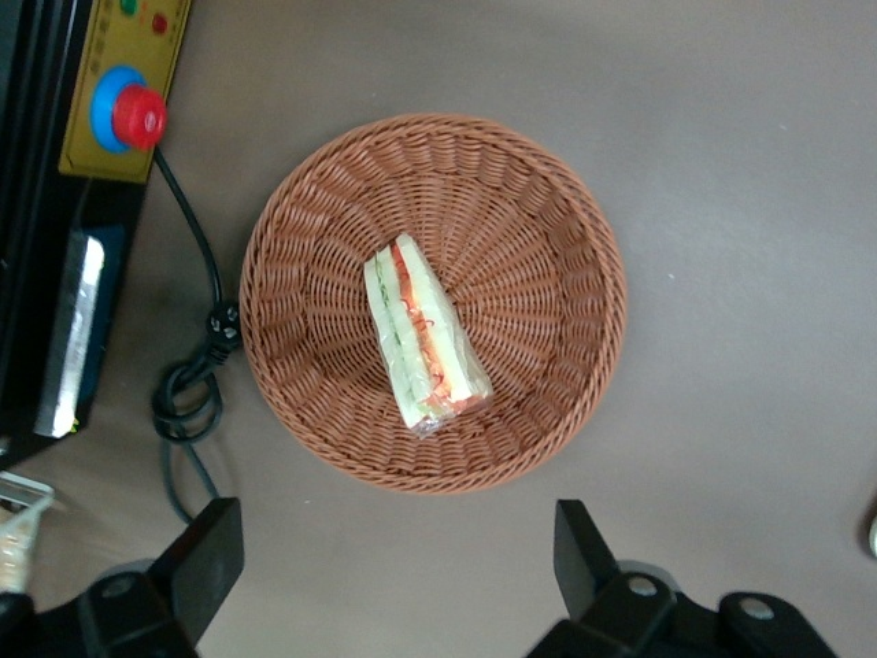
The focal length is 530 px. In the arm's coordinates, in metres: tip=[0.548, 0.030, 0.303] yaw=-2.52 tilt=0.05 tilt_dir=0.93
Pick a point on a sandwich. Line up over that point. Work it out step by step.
Sandwich: at (421, 342)
Spot straight below the gripper: (434, 364)
Offset right in the picture ≈ -0.009 m
Offset up in the picture ≈ 0.011 m
Picture right, in the arm's axes = (cos(yaw), sin(yaw)) = (cos(-2.52), sin(-2.52)) = (-0.813, -0.582)
Picture up, in the arm's axes = (-sin(yaw), cos(yaw)) = (0.582, -0.813)
Move = offset right × picture right + offset up × picture up = -0.009 × (-0.813, -0.582) + 0.011 × (0.582, -0.813) = (0.014, -0.004) m
New position = tip + move = (0.548, 0.030) + (0.014, -0.004) = (0.562, 0.026) m
Length of the move = √(0.014² + (-0.004)²) = 0.015 m
Already lined up (within 0.02 m)? 0.015 < 0.02, so yes
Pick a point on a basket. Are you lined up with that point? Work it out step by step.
Basket: at (528, 302)
Spot straight below the gripper: (434, 364)
Offset right in the picture ≈ 0.072 m
Offset up in the picture ≈ 0.028 m
Picture right, in the arm's axes = (cos(yaw), sin(yaw)) = (cos(-2.52), sin(-2.52)) = (-0.813, -0.582)
Picture up, in the arm's axes = (-sin(yaw), cos(yaw)) = (0.582, -0.813)
Move = offset right × picture right + offset up × picture up = 0.072 × (-0.813, -0.582) + 0.028 × (0.582, -0.813) = (-0.042, -0.065) m
New position = tip + move = (0.548, 0.030) + (-0.042, -0.065) = (0.506, -0.035) m
Length of the move = √((-0.042)² + (-0.065)²) = 0.077 m
Lined up (within 0.02 m)? 0.077 ≥ 0.02, so no
